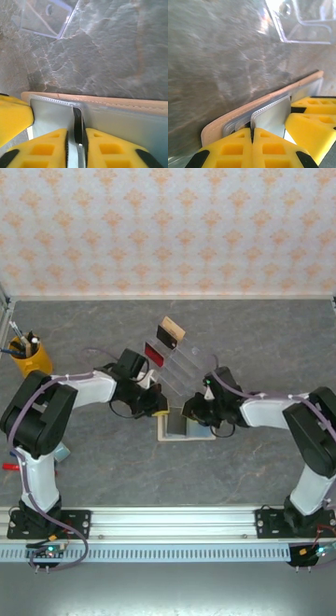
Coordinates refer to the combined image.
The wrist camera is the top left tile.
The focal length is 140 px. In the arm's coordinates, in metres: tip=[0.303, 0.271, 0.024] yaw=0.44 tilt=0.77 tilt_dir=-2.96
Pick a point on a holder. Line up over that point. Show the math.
Holder: at (45, 17)
Going straight down, the gripper lands at: (81, 131)
Offset right in the image ≈ -0.037 m
Offset up in the image ≈ 0.078 m
Image right, in the arm's axes = (cos(yaw), sin(yaw)) = (cos(0.44), sin(0.44)) = (0.905, 0.426)
Image up, in the arm's axes = (-sin(yaw), cos(yaw)) = (-0.426, 0.905)
Move = offset right × image right + offset up × image up = -0.037 × (0.905, 0.426) + 0.078 × (-0.426, 0.905) = (-0.067, 0.055) m
Goal = tip + move = (0.303, 0.271) + (-0.067, 0.055) = (0.236, 0.326) m
Distance to move = √((-0.067)² + 0.055²) = 0.087 m
Lined up already (within 0.02 m)? 0.087 ≥ 0.02, so no
